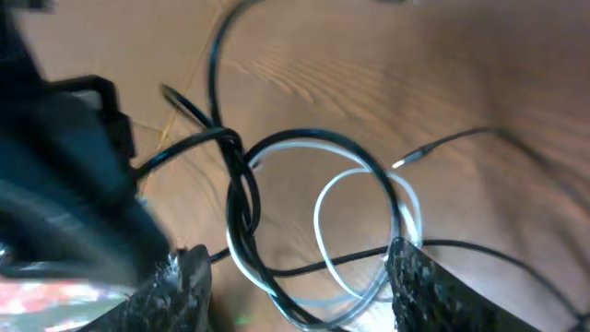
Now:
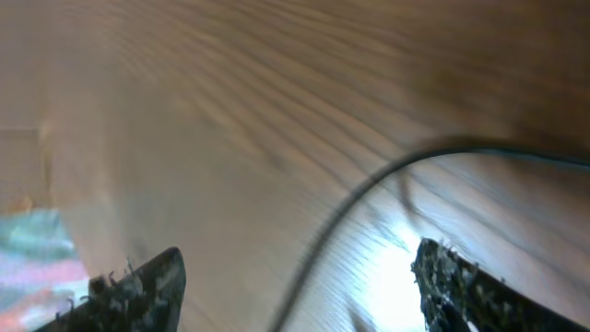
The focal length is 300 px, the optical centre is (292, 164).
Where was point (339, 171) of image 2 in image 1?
[460, 144]
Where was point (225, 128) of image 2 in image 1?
[373, 124]
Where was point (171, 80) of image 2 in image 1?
[332, 96]
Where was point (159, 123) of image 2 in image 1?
[309, 122]
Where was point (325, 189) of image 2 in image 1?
[448, 155]
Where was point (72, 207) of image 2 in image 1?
[173, 193]
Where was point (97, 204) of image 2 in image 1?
[210, 186]
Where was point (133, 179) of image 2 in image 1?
[265, 163]
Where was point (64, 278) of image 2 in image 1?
hidden
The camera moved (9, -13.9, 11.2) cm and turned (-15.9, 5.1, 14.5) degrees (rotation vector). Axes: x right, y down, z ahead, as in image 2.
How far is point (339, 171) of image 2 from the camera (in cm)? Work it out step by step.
Match in image 1: (460, 144)
Lens distortion: small
Corrected for the turn = (460, 144) rotated by (15.9, -5.1, -14.5) degrees = (417, 19)
Shift in y = 19 - 171 = -152 px
Pixels from centre = 19 - 164 = -145 px
Depth = (focal length × move down - pixels from centre × move ahead) / shift = (300 × (-13.9) - (-145) × 11.2) / (-152) = (-4170 - (-1624)) / (-152) = -2546 / (-152) = 16.8 cm
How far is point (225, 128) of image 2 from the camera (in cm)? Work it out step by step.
Match in image 1: (373, 124)
Lens distortion: small
Corrected for the turn = (373, 124) rotated by (15.9, -5.1, -14.5) degrees = (327, 18)
Shift in y = 18 - 128 = -110 px
Pixels from centre = 18 - 164 = -146 px
Depth = (focal length × move down - pixels from centre × move ahead) / shift = (300 × (-13.9) - (-146) × 11.2) / (-110) = (-4170 - (-1635.2)) / (-110) = -2534.8 / (-110) = 23.0 cm
